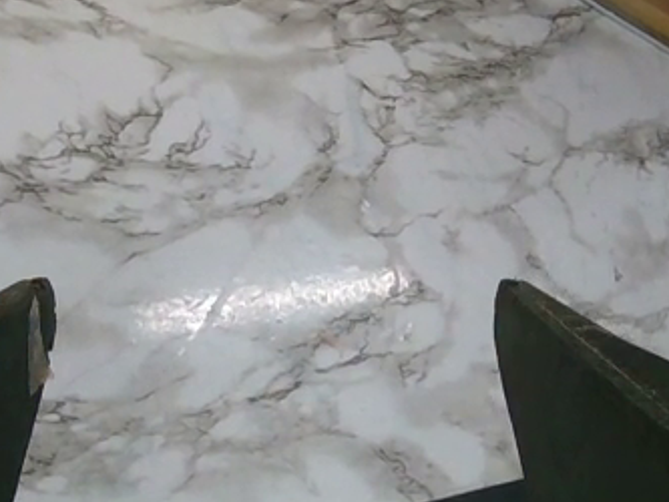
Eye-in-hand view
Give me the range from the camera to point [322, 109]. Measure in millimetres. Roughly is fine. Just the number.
464
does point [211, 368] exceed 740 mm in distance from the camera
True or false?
false
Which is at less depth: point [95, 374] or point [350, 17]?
point [95, 374]
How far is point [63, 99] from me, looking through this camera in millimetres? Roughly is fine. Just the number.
396
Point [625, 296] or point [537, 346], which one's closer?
point [537, 346]
